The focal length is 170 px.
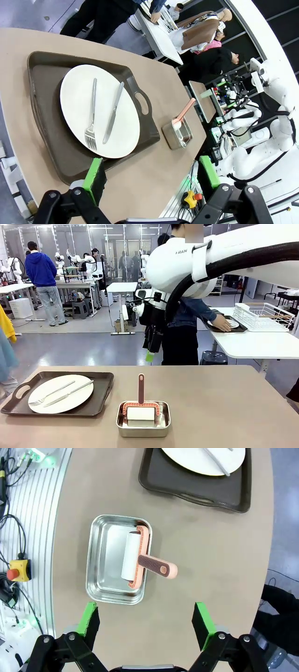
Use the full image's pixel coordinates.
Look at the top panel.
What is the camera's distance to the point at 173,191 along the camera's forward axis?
55.8 cm

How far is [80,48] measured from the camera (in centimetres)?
46.0

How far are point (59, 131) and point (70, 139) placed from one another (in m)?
0.03

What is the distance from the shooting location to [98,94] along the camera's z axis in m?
0.43

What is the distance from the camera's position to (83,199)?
3.39 inches

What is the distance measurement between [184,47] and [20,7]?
1.97 meters

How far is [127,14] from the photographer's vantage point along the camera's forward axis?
105.2cm

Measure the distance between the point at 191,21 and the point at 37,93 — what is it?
2044mm

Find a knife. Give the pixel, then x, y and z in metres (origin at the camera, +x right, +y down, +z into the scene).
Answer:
[113, 114], at (-0.094, 0.000, 0.445)

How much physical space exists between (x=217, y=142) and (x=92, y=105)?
2.02 metres

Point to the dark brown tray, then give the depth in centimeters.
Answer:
(47, 93), 31.4 centimeters

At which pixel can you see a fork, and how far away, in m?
(90,132), 0.359 m

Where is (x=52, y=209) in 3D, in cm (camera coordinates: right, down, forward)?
(-5.5, 5.5, 7.6)

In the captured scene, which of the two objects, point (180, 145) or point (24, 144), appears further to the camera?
point (180, 145)

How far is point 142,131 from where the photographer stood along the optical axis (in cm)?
54.3

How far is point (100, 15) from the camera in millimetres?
1041

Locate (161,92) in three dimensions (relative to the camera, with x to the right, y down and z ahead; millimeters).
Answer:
(59, -105, 818)

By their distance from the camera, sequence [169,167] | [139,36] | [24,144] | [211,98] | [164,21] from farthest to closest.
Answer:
[139,36], [211,98], [164,21], [169,167], [24,144]

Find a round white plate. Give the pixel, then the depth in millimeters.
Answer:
(75, 107), 353 millimeters

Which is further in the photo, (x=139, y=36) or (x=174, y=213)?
(x=139, y=36)

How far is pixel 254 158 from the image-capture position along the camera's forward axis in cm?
86.8
